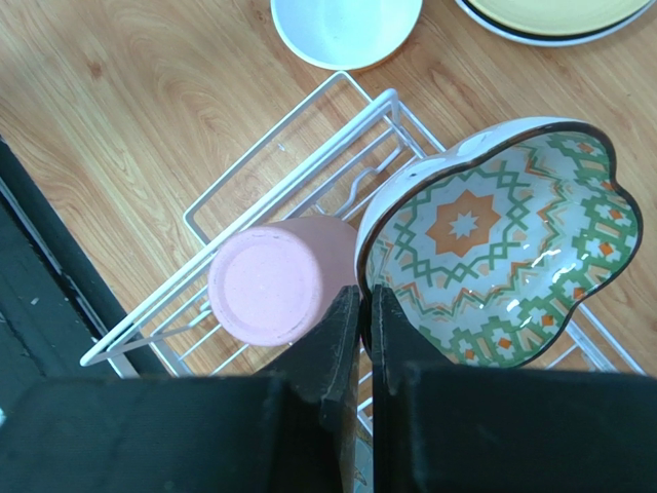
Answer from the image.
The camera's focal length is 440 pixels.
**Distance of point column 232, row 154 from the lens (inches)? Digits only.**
16.2

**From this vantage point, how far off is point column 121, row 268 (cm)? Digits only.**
43.2

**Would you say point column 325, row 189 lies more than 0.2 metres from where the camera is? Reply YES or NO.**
YES

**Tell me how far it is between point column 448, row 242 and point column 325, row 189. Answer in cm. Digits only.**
21.4

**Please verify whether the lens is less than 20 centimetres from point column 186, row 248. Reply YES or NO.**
NO

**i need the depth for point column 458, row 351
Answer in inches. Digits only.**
6.6

